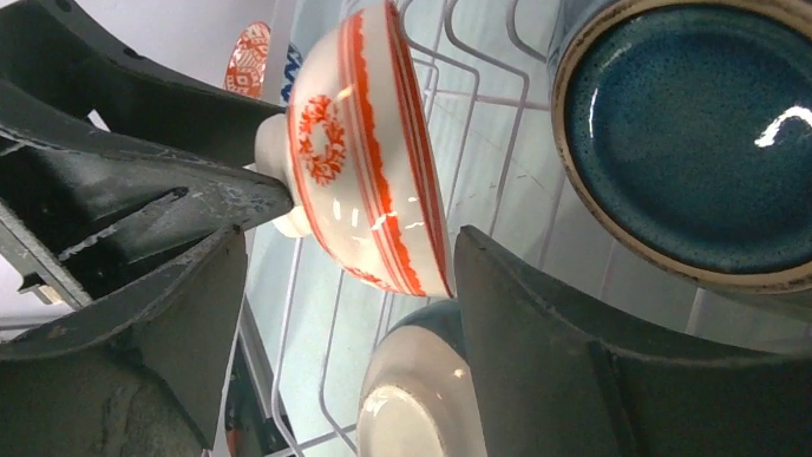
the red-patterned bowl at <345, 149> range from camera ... 0.15 m
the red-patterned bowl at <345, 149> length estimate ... 0.08 m
